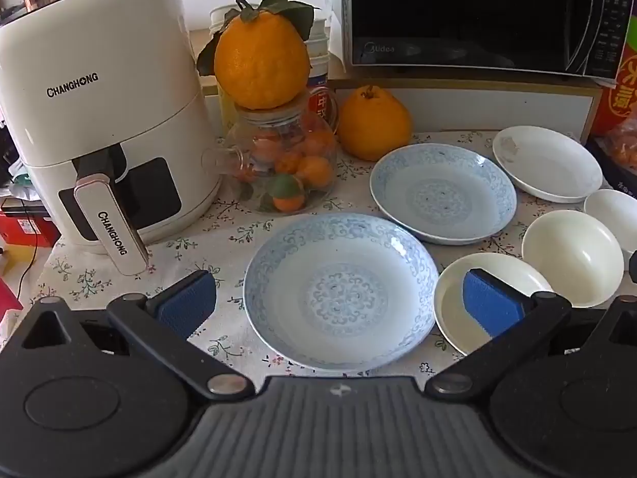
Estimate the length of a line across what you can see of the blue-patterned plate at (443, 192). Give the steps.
Real size ~ 17.5 cm
Edge pixels: (369, 182), (516, 205)
Size in pixels = sqrt((516 - 369)**2 + (205 - 182)**2) = 149 px
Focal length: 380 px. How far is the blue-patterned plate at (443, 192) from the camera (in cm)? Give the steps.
Distance from the camera = focal length * real size / size in pixels = 380 * 17.5 / 149 = 44.6 cm
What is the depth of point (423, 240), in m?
0.382
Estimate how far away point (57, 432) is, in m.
0.037
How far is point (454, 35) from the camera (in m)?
0.460
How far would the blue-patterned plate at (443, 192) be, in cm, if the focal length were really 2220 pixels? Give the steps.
Distance from the camera = focal length * real size / size in pixels = 2220 * 17.5 / 149 = 260.7 cm
